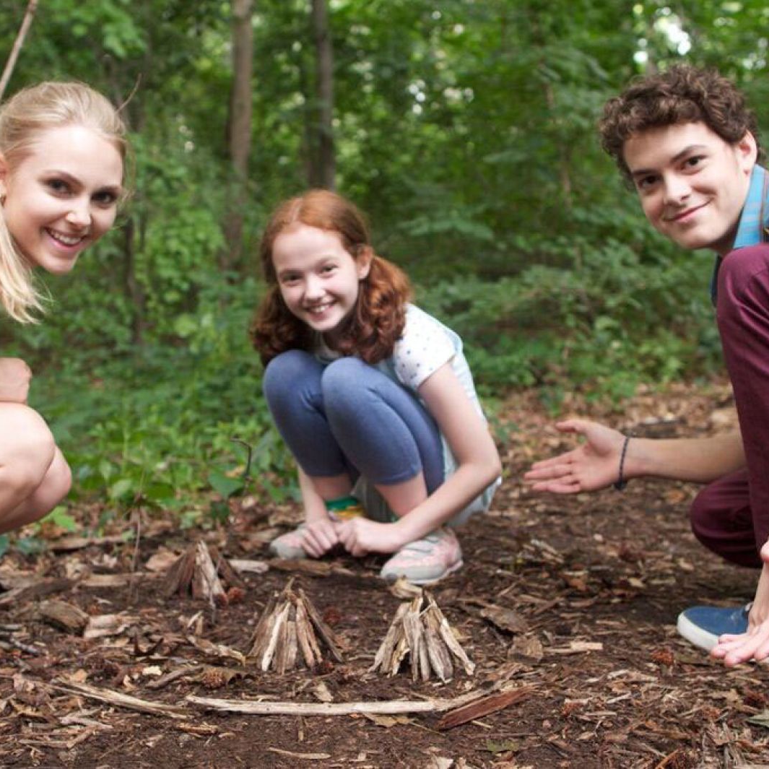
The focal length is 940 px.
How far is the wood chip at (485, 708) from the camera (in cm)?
188.2
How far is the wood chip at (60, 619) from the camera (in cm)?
242.2
